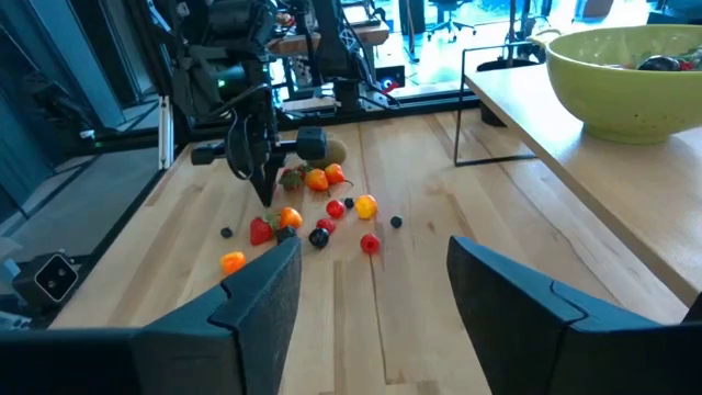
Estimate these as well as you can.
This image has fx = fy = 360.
Query: If the end effector travels 10 centimetres straight along where it's pointed, does it stop short of the bowl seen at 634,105?
Result: Yes.
Query: Looking at the wrist camera feed, what's the up/down separation between the bowl and the gripper's pointing line? Answer in centimetres. A rough figure will do. Spell it out.
Result: Three centimetres up.
Query: Camera distance of the dark berry seen at 320,234? Answer in centimetres. A rough figure will do. Spell it out.
Result: Forty-four centimetres.
Query: To grab the bowl, do I steer left or right?
Result: Right.
Query: To grab the dark berry seen at 320,234, do I steer left or right?
Result: Left.
